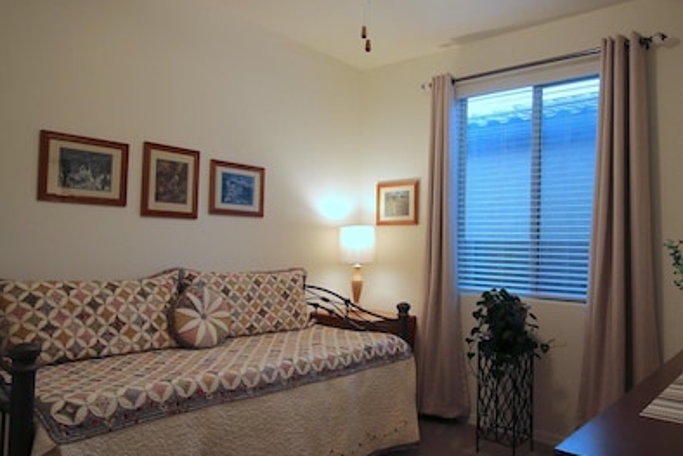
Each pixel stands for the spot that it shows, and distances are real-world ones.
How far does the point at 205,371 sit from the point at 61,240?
1.12m

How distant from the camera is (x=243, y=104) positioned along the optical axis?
141 inches

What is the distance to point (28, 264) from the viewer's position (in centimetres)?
264

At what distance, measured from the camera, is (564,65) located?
10.6 ft

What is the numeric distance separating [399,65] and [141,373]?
9.91 ft

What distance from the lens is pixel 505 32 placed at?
11.5 feet

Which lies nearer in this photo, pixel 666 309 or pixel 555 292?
pixel 666 309

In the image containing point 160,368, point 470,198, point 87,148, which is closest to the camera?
point 160,368

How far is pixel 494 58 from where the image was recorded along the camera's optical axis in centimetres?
357

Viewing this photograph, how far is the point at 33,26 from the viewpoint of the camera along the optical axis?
8.85ft

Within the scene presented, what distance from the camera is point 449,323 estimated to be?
139 inches

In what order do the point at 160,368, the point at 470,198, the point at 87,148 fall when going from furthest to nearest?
the point at 470,198 > the point at 87,148 > the point at 160,368

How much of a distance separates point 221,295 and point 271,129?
50.7 inches

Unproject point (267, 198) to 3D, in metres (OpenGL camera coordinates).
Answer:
(-0.51, 0.21, -3.70)

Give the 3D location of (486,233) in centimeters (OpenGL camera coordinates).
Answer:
(104, -4, -359)

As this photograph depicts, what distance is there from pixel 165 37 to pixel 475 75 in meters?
2.05

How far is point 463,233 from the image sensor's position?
3.71 meters

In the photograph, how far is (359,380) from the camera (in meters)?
2.78

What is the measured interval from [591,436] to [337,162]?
3370 millimetres

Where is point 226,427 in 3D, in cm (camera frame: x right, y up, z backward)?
(-48, -84, -220)

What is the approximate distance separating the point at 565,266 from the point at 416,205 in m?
1.20

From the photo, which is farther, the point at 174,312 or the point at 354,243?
the point at 354,243

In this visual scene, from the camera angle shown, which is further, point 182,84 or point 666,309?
point 182,84
